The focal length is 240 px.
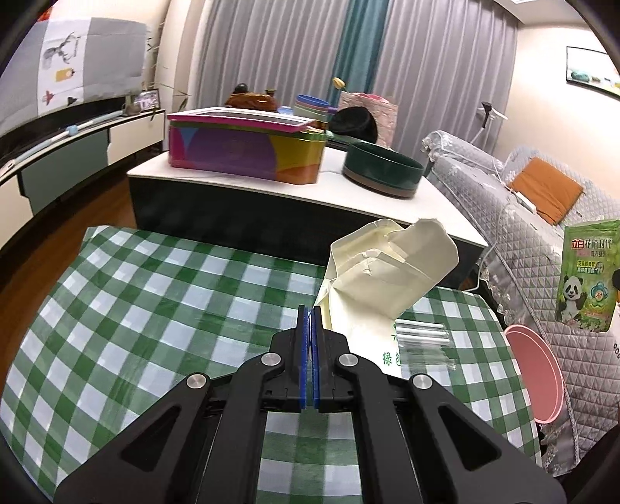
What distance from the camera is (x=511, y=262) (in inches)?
26.96

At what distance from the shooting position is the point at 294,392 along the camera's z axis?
0.067m

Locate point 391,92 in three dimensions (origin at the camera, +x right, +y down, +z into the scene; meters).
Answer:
(0.700, -1.377, 1.634)

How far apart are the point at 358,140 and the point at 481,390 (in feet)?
2.244

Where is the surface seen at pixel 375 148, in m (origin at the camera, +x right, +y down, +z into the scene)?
(0.128, -0.205, 0.425)

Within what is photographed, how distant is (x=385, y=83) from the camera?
1585 millimetres

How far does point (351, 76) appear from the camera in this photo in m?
1.523

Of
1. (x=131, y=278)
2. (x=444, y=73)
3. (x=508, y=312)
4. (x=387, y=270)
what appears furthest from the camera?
(x=444, y=73)

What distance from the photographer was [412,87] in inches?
61.79

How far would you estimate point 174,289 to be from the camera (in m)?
0.257

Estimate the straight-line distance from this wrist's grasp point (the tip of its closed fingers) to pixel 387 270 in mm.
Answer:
56

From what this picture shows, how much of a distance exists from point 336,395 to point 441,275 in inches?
4.79

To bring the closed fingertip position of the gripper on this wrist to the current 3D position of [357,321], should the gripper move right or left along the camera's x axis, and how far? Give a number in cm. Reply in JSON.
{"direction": "right", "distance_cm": 3.2}

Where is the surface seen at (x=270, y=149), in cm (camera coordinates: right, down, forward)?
(-5.3, -13.6, 29.0)

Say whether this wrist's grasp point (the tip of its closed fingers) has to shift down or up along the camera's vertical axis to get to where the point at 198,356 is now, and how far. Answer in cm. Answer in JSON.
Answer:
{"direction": "down", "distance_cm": 6.8}

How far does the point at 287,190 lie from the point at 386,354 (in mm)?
229

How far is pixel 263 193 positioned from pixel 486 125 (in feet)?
7.593

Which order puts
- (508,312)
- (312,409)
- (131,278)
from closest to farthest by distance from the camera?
(312,409)
(131,278)
(508,312)

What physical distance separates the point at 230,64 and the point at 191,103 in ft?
1.777

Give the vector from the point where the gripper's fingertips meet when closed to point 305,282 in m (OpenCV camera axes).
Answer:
(-0.006, 0.005, 0.183)

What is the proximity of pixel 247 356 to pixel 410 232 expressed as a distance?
187 mm

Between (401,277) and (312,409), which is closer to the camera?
(401,277)

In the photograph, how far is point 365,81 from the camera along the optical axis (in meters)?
1.556

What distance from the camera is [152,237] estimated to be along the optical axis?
32.0cm

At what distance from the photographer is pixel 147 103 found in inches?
43.15

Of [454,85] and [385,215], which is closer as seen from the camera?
[385,215]

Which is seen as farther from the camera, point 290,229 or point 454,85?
point 454,85
